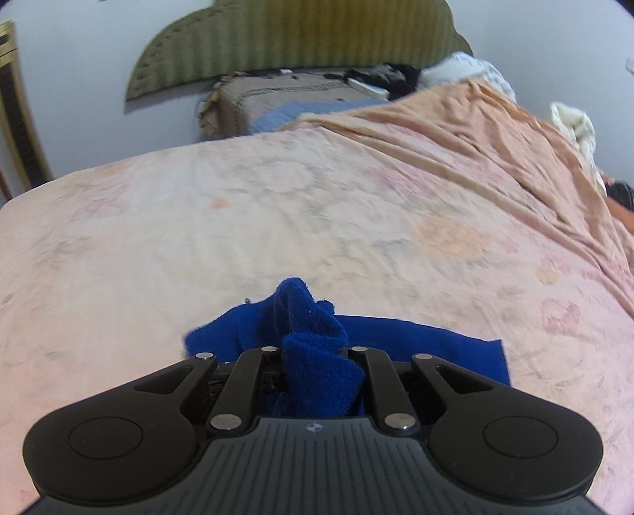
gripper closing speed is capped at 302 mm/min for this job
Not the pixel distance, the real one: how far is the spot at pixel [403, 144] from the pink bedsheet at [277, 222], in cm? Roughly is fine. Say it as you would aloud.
twenty-nine centimetres
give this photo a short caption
gripper with cloth on a bed
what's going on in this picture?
a black gripper is over a bed with a pale floral sheet, with a bunched-up blue cloth between its fingers and a padded headboard in the background.
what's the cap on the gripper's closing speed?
it's capped at 302 mm/min.
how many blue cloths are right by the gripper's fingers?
there's one blue cloth by the fingers.
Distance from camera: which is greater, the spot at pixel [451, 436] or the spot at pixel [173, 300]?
the spot at pixel [173, 300]
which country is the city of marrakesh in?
marrakesh is in morocco.
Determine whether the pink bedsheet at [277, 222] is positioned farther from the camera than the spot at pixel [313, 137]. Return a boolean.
false
